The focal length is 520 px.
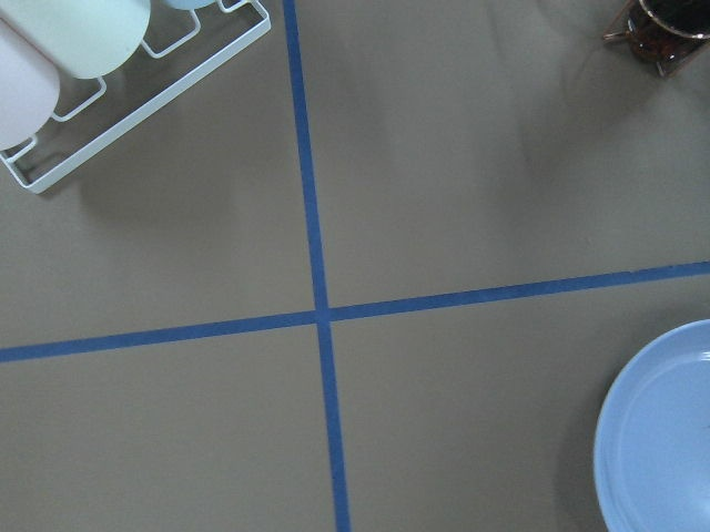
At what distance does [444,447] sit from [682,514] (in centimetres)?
16.7

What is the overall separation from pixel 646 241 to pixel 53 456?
41.9 centimetres

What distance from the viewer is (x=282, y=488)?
0.325 metres

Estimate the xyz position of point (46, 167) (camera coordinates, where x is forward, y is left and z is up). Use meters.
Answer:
(0.341, 0.205, 0.067)

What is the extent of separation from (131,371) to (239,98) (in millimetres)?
193

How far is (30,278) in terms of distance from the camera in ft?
1.069

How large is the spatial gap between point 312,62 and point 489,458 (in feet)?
0.951

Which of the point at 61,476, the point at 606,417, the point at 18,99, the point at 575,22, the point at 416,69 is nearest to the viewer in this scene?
the point at 18,99

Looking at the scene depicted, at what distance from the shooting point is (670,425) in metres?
0.346

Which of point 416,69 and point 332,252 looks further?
point 416,69

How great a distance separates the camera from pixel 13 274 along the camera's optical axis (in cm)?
32.5

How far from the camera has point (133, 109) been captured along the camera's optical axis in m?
0.354

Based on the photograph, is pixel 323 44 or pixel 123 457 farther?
pixel 323 44

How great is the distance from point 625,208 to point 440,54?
172 mm

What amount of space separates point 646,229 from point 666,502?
18.5 cm

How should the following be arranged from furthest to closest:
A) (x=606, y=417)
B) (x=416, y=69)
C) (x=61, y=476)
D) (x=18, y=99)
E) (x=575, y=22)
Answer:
1. (x=575, y=22)
2. (x=416, y=69)
3. (x=606, y=417)
4. (x=61, y=476)
5. (x=18, y=99)

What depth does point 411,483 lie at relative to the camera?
12.84 inches

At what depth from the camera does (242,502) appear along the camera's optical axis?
32.1 centimetres

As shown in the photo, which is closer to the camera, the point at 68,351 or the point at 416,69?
the point at 68,351

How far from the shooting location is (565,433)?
34.2 centimetres

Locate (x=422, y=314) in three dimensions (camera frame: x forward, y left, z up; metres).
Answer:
(0.336, -0.043, -0.029)

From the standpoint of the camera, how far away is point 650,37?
0.375 metres

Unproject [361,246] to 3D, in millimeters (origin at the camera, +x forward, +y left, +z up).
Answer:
(335, -4, 15)
